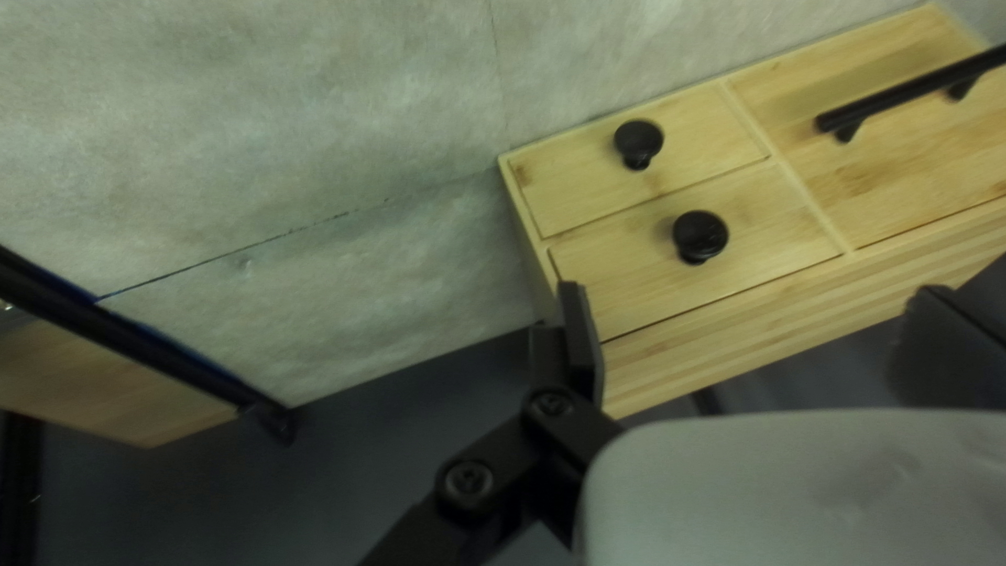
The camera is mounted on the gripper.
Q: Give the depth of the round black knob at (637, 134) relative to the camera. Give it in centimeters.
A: 35
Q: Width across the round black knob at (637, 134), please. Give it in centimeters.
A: 3
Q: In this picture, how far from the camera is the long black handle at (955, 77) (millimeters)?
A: 330
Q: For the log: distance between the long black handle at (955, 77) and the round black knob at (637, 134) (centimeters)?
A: 19
